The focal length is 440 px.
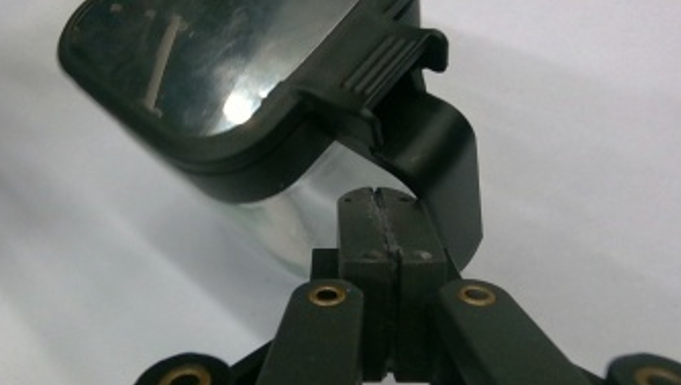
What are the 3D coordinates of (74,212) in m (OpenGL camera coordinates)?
(-0.122, -0.009, -0.201)

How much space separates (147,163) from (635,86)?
0.204 m

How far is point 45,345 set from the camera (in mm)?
173

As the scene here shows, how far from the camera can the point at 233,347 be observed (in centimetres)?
15.4

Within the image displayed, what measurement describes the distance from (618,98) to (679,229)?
0.174 feet

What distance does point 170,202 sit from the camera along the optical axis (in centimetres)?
19.1

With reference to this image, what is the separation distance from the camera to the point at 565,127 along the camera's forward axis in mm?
164

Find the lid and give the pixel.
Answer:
(225, 64)

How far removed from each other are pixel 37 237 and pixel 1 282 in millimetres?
24

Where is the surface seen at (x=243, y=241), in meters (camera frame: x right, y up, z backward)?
(-0.038, -0.019, -0.173)

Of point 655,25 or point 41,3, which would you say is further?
point 41,3

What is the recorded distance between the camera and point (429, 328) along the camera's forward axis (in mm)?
76

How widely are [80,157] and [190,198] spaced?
0.072 meters

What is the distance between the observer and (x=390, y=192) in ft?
0.347

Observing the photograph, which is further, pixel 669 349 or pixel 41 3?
pixel 41 3

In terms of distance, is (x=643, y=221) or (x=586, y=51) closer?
(x=643, y=221)

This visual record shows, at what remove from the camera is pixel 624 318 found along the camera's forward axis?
0.130 metres

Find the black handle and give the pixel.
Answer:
[443, 163]

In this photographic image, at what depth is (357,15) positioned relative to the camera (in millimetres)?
103
